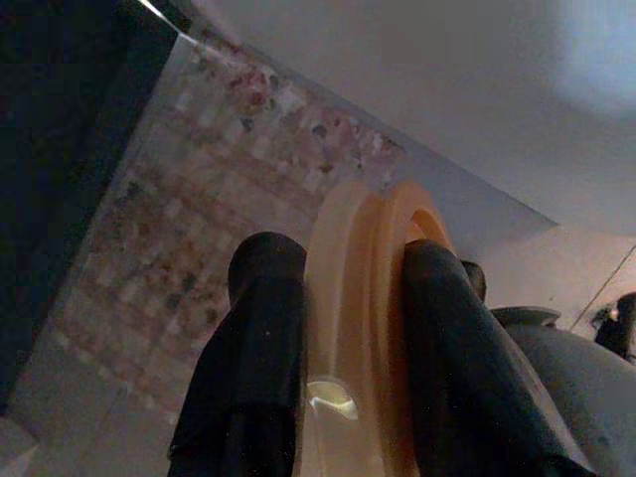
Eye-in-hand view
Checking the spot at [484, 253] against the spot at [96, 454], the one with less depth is the spot at [484, 253].
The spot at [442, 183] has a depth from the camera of 630mm.
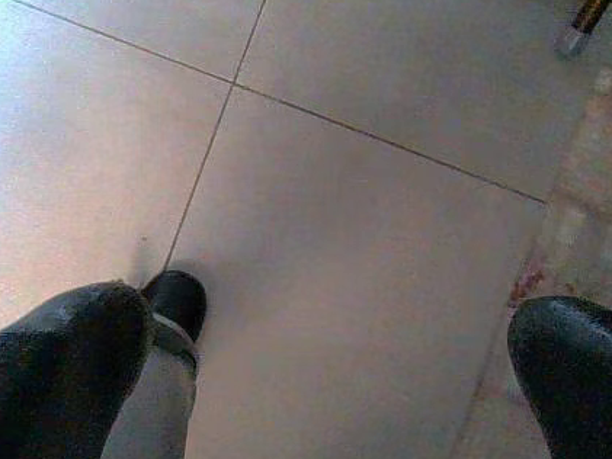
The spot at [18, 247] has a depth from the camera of 562mm.
